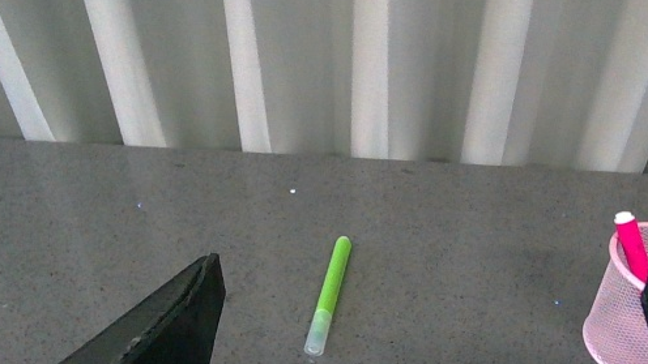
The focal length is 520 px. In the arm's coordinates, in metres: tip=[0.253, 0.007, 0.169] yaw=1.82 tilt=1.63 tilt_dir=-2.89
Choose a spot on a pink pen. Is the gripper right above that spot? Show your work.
Pink pen: at (631, 244)
Where the gripper would land: below the image
Gap right in the image ≈ 0.170 m
Gap up in the image ≈ 0.219 m
Image right, in the arm's axes = (cos(yaw), sin(yaw)) = (cos(1.82), sin(1.82)) = (-0.247, 0.969)
Image up, in the arm's axes = (-sin(yaw), cos(yaw)) = (-0.969, -0.247)
Move = gap right × image right + gap up × image up = 0.170 × (-0.247, 0.969) + 0.219 × (-0.969, -0.247) = (-0.254, 0.111) m
Target = tip + move = (0.253, 0.007) + (-0.254, 0.111) = (-0.001, 0.118) m
Distance to move = √((-0.254)² + 0.111²) = 0.277 m
Lined up (within 0.02 m)? 0.277 ≥ 0.02, so no
